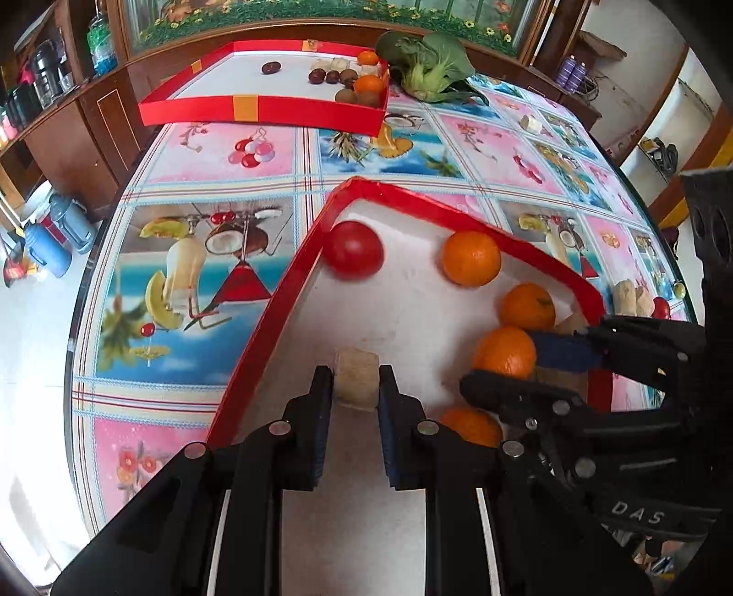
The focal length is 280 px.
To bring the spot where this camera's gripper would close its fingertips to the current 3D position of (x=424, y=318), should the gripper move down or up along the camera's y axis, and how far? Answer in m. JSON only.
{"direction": "up", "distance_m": 0.025}

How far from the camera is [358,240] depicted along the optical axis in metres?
0.137

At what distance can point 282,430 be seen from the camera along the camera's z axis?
7.6 cm

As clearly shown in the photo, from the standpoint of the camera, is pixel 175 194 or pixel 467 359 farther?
pixel 175 194

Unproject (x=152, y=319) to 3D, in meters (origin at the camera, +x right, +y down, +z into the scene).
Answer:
(-0.112, 0.010, 0.130)

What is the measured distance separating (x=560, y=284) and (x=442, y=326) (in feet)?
0.332

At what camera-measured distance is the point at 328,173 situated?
0.199 m

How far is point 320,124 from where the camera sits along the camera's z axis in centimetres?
22.0

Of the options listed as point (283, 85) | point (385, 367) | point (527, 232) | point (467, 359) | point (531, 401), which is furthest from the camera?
point (283, 85)

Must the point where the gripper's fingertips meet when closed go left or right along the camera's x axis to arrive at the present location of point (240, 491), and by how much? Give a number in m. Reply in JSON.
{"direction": "left", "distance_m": 0.026}

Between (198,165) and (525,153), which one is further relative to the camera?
(525,153)

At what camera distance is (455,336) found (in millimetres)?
149

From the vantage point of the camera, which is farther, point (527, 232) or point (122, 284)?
point (527, 232)

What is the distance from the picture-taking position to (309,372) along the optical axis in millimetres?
132

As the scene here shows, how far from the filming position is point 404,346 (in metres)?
0.143

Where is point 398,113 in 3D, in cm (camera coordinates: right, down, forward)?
(5.1, -20.7, 26.0)

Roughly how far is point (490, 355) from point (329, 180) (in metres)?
0.160

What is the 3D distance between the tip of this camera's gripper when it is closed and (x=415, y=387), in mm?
33

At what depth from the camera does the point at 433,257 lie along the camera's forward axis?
17.1cm

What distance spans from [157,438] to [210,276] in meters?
0.096

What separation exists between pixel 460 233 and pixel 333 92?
0.237 metres

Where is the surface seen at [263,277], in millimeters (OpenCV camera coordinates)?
(-51, -14, 156)

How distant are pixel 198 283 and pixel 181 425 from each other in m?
0.080

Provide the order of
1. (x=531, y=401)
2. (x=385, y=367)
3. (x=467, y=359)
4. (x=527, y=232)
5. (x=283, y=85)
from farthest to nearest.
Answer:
1. (x=283, y=85)
2. (x=527, y=232)
3. (x=467, y=359)
4. (x=385, y=367)
5. (x=531, y=401)

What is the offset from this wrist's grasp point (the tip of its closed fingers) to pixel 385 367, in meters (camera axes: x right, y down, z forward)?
(0.014, -0.006, -0.013)

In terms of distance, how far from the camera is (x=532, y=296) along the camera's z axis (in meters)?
0.134

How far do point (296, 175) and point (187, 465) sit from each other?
0.640 ft
